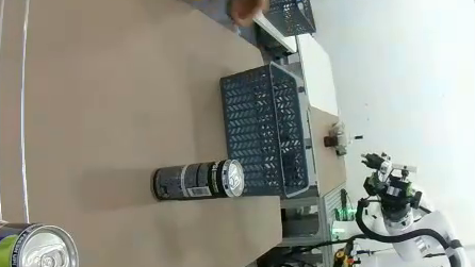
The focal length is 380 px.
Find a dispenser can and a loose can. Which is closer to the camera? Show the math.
Dispenser can: at (15, 260), depth ≈ 23.2 cm
Loose can: at (199, 180), depth ≈ 55.5 cm
Comparison: 23.2 < 55.5
Closer: dispenser can
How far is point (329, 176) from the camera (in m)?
2.915
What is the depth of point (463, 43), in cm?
346.8
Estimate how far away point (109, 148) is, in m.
0.531
